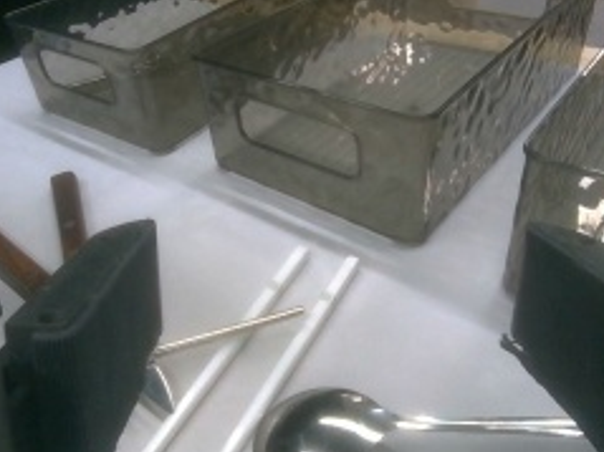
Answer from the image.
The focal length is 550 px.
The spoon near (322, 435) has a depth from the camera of 20.3cm.
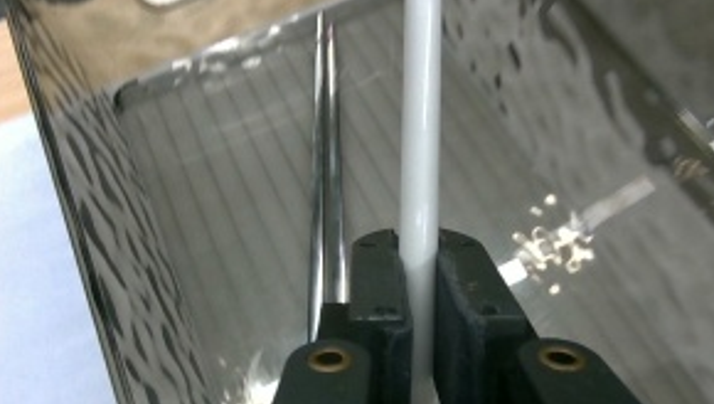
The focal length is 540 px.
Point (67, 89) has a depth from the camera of 18.4cm.
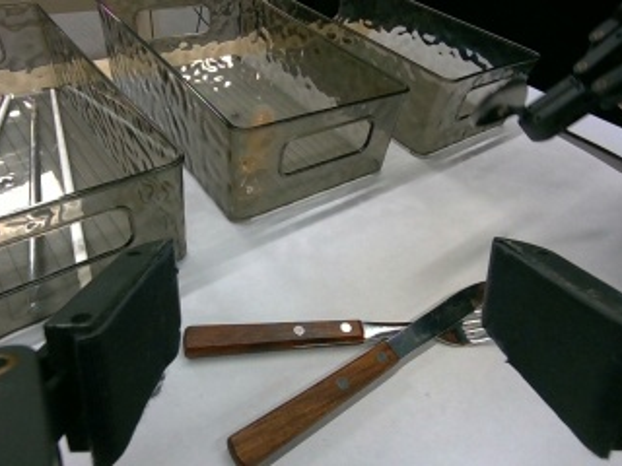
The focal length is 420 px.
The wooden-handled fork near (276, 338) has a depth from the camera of 22.6cm.
